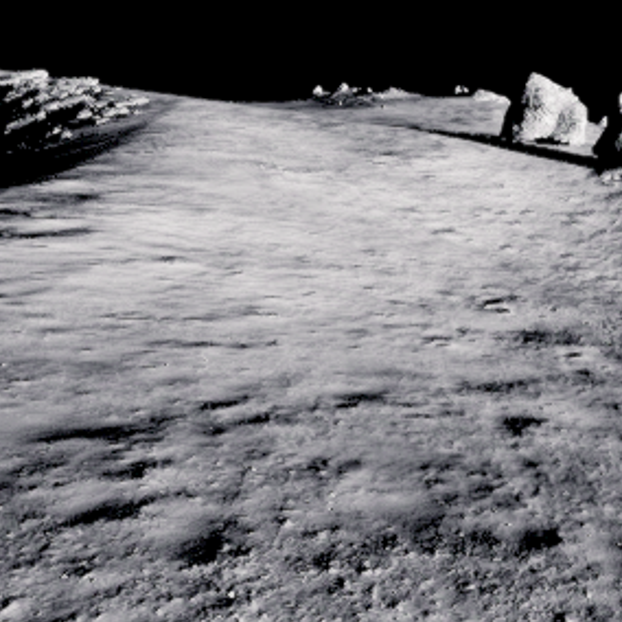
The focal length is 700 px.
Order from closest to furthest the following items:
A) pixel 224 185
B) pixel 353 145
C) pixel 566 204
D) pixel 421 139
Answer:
pixel 224 185 → pixel 566 204 → pixel 353 145 → pixel 421 139

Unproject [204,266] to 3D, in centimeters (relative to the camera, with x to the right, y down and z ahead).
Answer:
(-256, -125, 1921)

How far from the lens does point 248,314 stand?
15633mm

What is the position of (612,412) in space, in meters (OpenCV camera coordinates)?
(5.69, 1.94, 12.58)

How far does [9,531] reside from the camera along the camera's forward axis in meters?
6.54

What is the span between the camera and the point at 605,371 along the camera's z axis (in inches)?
624

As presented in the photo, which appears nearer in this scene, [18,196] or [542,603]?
[542,603]

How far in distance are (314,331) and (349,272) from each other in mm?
7498

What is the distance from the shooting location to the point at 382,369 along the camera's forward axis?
515 inches

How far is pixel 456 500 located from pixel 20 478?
4315mm

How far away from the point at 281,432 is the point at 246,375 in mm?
2390

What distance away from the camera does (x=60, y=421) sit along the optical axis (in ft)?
29.5

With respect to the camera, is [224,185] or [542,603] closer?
[542,603]

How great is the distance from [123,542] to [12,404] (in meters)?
3.56

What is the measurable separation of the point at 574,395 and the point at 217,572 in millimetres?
9459

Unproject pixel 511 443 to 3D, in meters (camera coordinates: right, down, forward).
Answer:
(2.97, 1.93, 10.10)

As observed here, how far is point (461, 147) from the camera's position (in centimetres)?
5293

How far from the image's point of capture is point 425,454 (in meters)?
9.19

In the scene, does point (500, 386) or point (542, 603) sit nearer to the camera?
point (542, 603)

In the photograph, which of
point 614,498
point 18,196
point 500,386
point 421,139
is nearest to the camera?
point 614,498

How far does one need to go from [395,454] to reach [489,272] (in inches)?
753

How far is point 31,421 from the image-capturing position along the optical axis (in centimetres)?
891

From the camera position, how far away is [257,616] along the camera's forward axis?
5581mm
